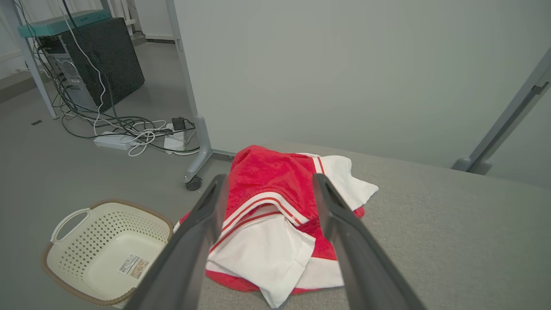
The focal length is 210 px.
Of point [220, 152] and point [396, 216], is the latter farther from the camera?
(1) No (2) Yes

1

Of point [319, 288] and point [226, 137], is the latter farther from the camera?
(1) Yes (2) No

1

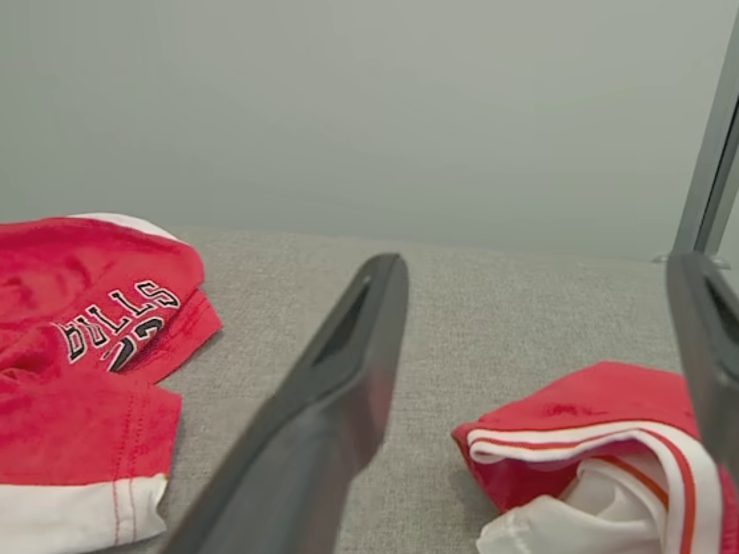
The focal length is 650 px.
Of point [538, 292] and point [282, 452], is the latter farther from the camera?
(1) No (2) Yes

1

Of point [138, 432] and point [271, 456], is the latter farther from the camera?
(1) No (2) Yes

1

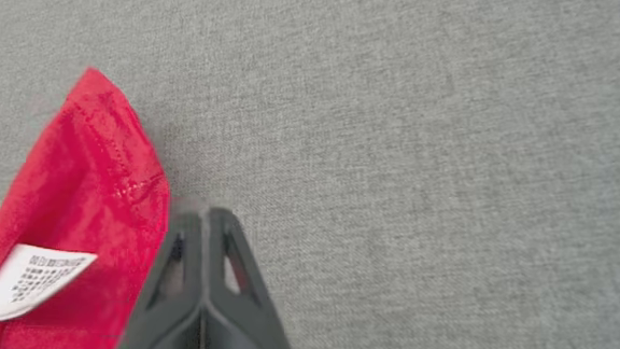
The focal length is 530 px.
Of point [53, 92] and point [381, 227], is the latter farther from the camera?
(1) No (2) Yes

1

Of point [435, 79] and point [454, 293], is the latter farther from the camera?
(1) No (2) Yes

1

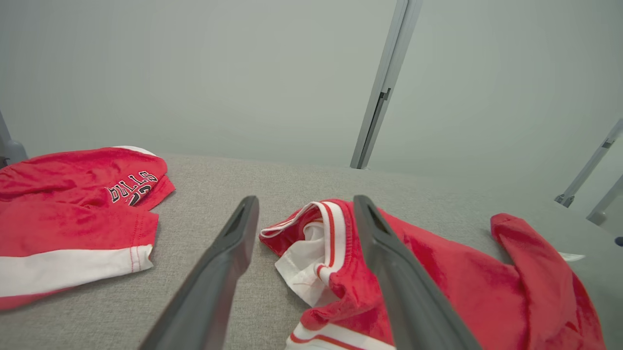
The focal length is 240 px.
Of point [389, 278] and point [282, 121], is the latter farther from the camera?
(1) Yes (2) No

1

